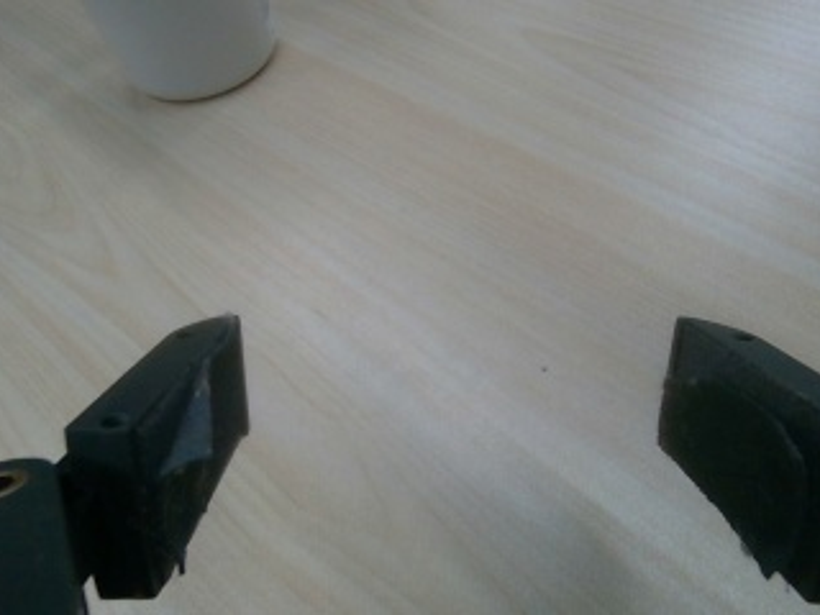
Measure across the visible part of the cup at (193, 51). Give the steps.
Actual size ≈ 6.4 cm
Endpoints: (114, 51), (272, 51)
Size in the image = 272 − 114 = 158 px
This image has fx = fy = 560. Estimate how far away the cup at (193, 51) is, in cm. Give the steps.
Depth = focal length × actual size ÷ size in the image = 560 × 6.4 ÷ 158 = 22.7 cm
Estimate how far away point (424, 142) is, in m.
0.213
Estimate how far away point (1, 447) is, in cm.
16.0
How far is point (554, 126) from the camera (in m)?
0.210
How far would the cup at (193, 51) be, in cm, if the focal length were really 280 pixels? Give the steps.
Depth = focal length × actual size ÷ size in the image = 280 × 6.4 ÷ 158 = 11.3 cm
